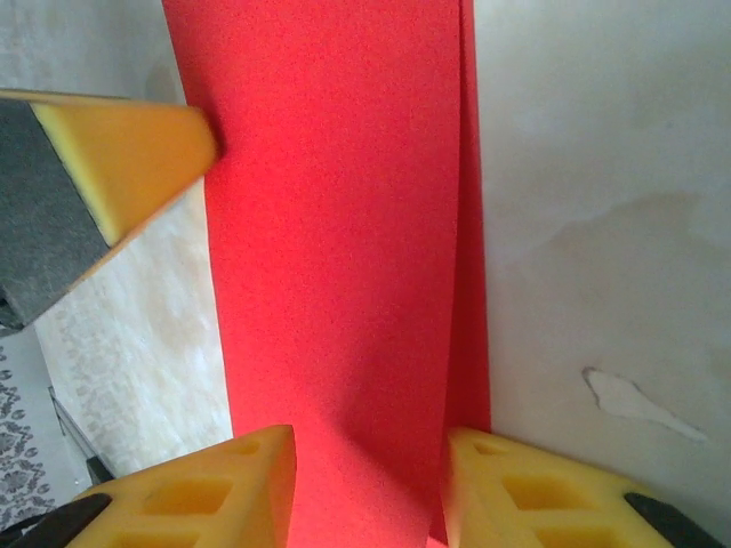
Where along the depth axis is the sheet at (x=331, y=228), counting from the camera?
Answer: 103 mm
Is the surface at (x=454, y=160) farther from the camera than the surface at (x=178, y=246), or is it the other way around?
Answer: The surface at (x=178, y=246)
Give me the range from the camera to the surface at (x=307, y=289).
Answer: 115 mm
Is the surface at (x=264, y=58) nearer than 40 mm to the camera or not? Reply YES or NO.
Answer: NO
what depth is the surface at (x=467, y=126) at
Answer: 74 mm
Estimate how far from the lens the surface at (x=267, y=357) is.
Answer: 140 mm
